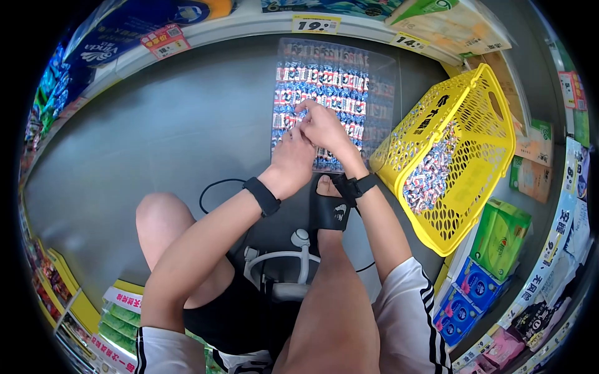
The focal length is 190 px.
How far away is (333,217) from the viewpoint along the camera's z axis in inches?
19.78

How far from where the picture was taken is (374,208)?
311 millimetres

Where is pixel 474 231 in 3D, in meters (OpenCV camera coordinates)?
(0.638, 0.143, 0.532)

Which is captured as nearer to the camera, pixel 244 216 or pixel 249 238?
pixel 244 216

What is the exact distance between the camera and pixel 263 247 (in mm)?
567

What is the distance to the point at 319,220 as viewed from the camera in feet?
1.70

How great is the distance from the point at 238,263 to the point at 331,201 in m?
0.37

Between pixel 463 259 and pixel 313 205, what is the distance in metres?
0.68

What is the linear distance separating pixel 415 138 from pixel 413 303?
0.32m

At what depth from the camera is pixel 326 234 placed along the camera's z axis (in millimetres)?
486

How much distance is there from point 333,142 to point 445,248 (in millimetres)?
396

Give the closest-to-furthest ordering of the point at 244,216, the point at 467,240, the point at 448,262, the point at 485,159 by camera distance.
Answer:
the point at 244,216
the point at 485,159
the point at 467,240
the point at 448,262

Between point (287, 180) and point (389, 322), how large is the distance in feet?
0.94

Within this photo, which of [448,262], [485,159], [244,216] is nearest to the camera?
[244,216]

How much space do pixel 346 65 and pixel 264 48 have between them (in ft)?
0.73

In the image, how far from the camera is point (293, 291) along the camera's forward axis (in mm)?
431

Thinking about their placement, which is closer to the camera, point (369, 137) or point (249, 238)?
point (369, 137)

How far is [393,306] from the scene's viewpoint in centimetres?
25.5

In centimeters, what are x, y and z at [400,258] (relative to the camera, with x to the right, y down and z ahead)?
(15.9, 11.3, 29.8)

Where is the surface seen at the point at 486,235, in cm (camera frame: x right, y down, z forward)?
(67.5, 15.8, 48.3)

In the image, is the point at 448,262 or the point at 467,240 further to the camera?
the point at 448,262

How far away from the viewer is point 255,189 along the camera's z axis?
0.872 ft

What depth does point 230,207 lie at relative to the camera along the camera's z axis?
245mm
